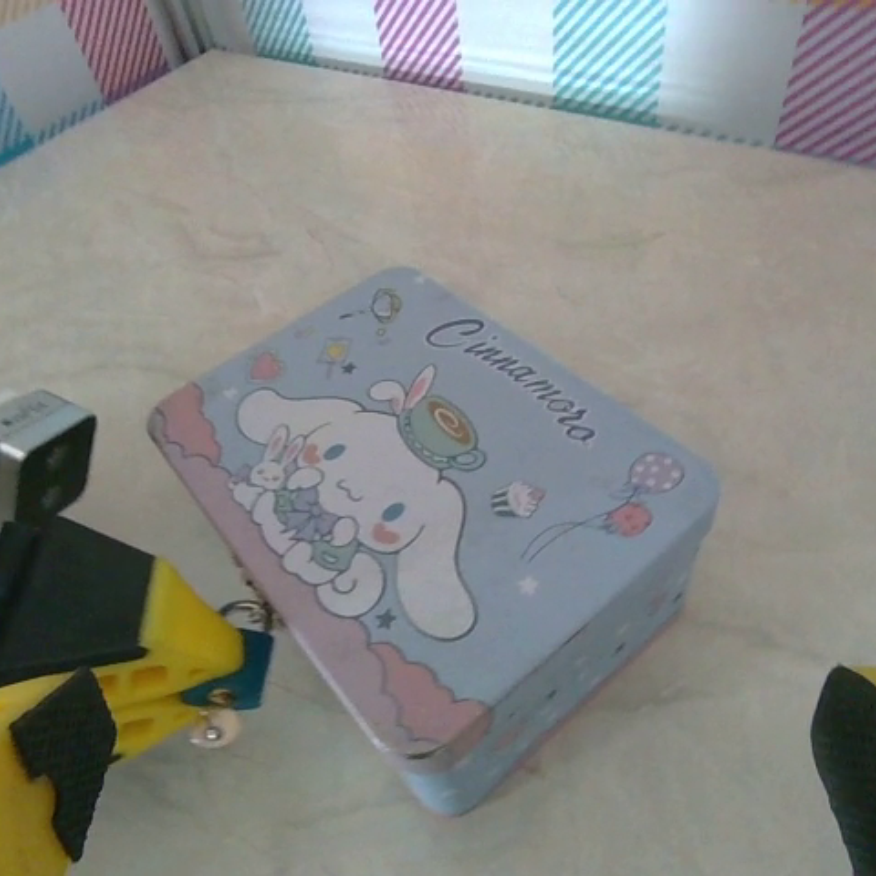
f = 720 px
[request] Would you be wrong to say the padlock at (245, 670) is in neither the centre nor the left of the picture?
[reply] yes
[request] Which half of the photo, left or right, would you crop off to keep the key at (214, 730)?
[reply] right
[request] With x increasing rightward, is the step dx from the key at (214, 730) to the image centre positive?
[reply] yes
